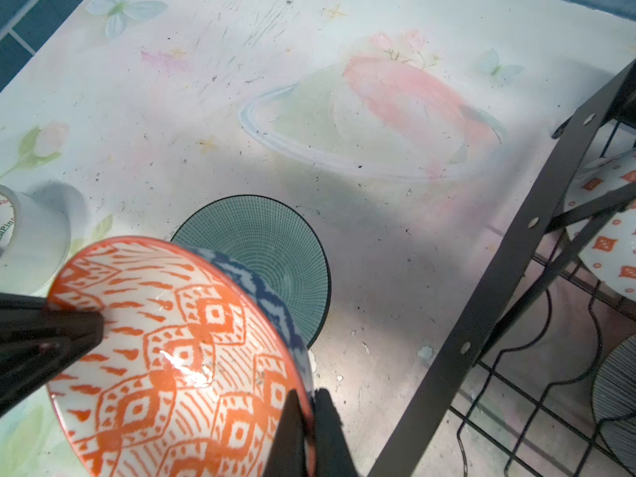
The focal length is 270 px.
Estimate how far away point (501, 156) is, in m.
0.263
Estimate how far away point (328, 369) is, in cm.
22.6
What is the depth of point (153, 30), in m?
0.348
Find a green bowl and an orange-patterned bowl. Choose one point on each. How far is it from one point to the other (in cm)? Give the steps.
Green bowl: pixel (249, 227), depth ≈ 19.8 cm
Orange-patterned bowl: pixel (170, 401), depth ≈ 14.0 cm
Gap across the image ≈ 9.4 cm
Depth gap = 19.8 - 14.0 = 5.8 cm
Total distance = √(gap across the image² + depth gap²) = √(9.4² + 5.8²) = 11.0 cm
